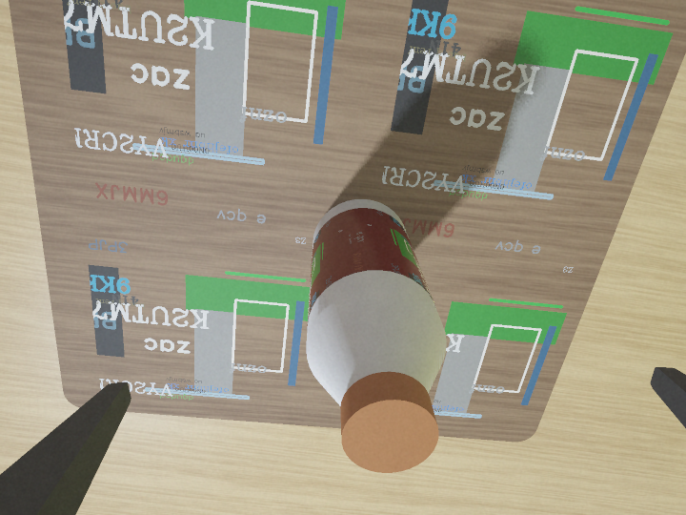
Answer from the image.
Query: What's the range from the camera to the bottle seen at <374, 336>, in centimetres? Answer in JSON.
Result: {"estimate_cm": 16.6}
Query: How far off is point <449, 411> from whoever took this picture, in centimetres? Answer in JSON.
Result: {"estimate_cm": 34.0}
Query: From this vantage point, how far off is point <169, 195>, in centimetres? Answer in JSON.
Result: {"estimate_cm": 26.8}
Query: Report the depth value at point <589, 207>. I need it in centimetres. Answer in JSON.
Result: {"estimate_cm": 27.8}
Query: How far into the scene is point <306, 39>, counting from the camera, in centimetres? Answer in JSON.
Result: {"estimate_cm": 23.7}
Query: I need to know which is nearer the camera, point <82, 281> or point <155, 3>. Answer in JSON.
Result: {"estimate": "point <155, 3>"}
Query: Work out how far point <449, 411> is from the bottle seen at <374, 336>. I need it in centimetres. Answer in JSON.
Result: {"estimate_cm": 20.2}
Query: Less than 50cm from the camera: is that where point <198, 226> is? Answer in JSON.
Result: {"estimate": true}
